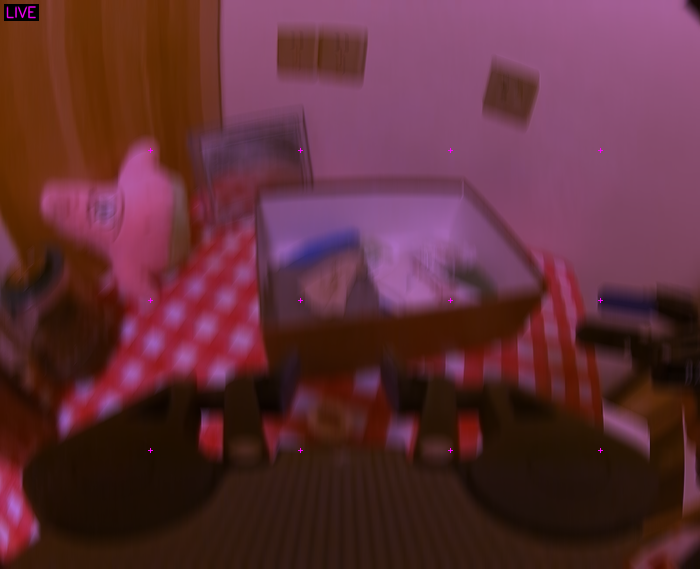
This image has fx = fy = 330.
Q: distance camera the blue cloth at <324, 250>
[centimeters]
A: around 48.7 cm
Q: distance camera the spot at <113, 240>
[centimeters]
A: around 35.4 cm
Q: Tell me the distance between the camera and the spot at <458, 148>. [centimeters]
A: around 52.2 cm
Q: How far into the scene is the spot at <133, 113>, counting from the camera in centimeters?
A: around 39.3 cm
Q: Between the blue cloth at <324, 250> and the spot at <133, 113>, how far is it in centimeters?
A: around 38.8 cm
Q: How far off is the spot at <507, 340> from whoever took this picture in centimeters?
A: around 41.3 cm
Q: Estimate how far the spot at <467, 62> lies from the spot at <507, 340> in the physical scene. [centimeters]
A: around 44.0 cm
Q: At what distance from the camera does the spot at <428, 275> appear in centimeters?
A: around 44.3 cm
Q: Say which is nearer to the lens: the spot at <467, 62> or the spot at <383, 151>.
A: the spot at <467, 62>
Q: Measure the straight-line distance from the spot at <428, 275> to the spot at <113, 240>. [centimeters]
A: around 43.5 cm
